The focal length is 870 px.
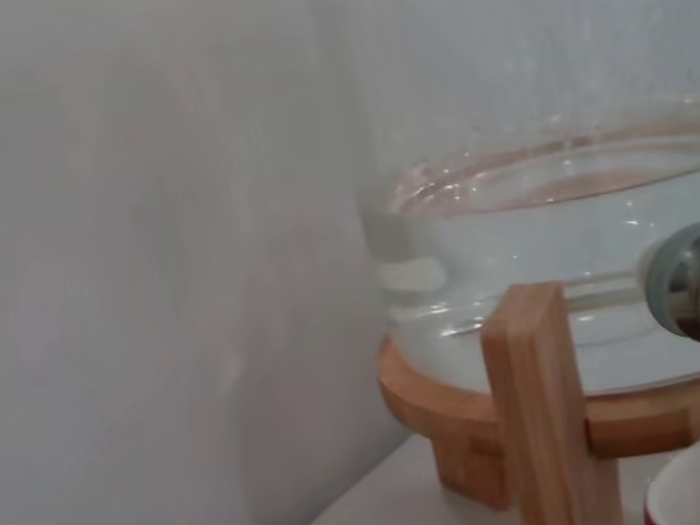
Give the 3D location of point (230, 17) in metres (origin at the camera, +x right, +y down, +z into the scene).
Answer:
(-0.052, -0.107, 0.384)

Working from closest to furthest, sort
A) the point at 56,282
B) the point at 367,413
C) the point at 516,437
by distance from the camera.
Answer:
the point at 516,437
the point at 56,282
the point at 367,413

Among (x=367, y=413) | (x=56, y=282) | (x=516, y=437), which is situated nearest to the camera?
(x=516, y=437)

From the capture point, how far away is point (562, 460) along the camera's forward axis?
22.6 centimetres

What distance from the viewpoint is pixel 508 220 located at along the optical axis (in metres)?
0.251

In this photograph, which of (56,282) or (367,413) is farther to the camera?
(367,413)

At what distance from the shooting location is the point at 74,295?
0.328 meters

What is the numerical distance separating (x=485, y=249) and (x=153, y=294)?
0.156 m

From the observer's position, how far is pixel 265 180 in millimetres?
404

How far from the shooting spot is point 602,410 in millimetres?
247

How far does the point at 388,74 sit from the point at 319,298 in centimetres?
11.4

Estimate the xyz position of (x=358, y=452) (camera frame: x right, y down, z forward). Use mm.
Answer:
(5, 100, 458)

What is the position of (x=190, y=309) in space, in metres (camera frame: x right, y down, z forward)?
(-0.068, 0.020, 0.372)

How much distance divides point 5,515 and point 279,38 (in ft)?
0.773

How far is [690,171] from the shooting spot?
235 millimetres

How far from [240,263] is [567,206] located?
18.5 centimetres

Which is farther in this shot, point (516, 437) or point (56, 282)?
point (56, 282)

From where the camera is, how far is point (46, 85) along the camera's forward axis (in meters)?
0.316

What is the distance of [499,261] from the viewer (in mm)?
257

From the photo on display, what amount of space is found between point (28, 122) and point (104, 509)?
15.1 cm

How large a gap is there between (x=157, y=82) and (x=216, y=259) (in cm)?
7.9

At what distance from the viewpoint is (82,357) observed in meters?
0.331

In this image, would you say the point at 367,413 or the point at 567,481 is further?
the point at 367,413
